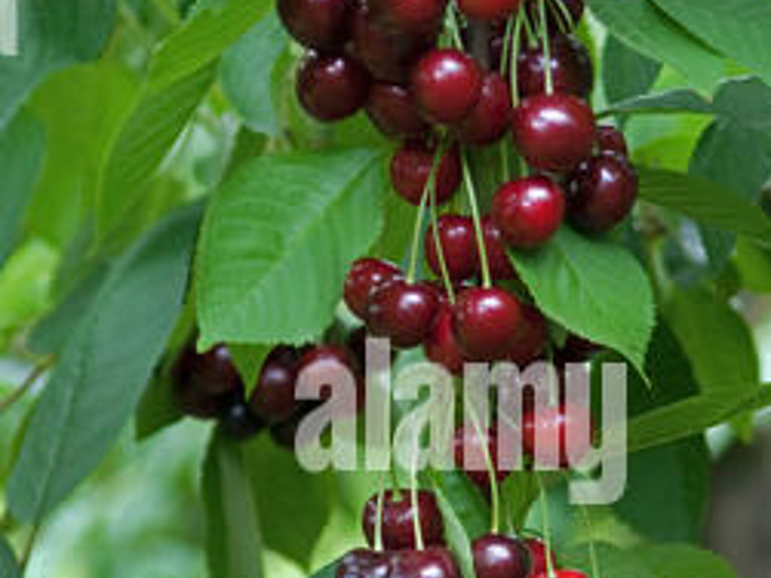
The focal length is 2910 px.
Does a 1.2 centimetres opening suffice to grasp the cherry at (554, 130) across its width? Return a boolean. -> False
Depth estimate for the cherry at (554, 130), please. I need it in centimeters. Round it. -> 86
